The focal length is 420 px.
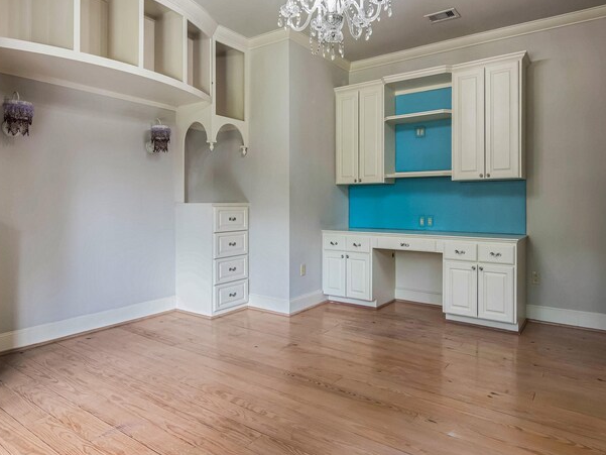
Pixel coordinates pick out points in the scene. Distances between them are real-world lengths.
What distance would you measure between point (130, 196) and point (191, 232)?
2.17 ft

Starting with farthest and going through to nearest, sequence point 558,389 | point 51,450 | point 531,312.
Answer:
point 531,312 → point 558,389 → point 51,450

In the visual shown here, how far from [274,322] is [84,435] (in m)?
2.06

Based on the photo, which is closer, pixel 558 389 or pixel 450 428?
pixel 450 428

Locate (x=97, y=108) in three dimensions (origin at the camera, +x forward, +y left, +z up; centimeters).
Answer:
(365, 178, 103)

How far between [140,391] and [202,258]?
5.79 ft

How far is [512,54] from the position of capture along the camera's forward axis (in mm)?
3647

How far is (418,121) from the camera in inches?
176

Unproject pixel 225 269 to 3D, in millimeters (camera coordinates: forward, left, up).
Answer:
(4176, 771, -422)

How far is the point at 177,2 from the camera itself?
3.32m

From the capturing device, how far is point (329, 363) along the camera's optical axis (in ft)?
9.59

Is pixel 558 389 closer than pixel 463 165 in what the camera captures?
Yes

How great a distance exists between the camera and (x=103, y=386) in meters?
2.56

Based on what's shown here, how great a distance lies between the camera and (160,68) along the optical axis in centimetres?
348

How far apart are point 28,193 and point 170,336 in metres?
1.57

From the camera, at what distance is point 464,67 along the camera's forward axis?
3.88 meters

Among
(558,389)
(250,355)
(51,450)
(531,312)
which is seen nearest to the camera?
(51,450)

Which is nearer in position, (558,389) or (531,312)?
(558,389)

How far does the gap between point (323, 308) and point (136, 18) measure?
3.09 meters

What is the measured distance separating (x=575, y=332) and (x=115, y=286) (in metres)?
4.10

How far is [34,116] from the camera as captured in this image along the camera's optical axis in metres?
3.25

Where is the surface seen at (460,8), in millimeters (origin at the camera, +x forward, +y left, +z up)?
(3572, -1344, 1868)

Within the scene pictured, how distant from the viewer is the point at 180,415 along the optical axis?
7.29 ft
